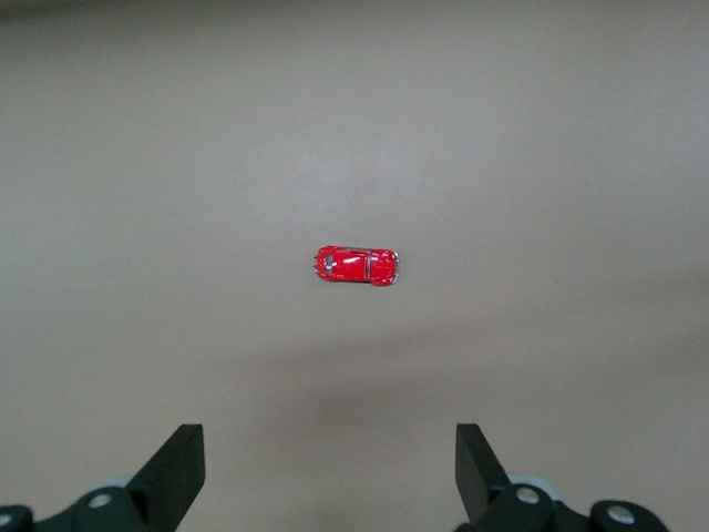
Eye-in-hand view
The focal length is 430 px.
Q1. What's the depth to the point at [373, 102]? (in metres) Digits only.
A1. 0.562

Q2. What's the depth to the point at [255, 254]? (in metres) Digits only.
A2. 0.578

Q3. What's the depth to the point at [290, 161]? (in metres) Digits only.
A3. 0.568

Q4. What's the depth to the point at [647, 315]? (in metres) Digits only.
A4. 0.581

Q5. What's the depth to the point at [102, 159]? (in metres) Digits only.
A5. 0.568

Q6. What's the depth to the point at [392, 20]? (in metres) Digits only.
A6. 0.555

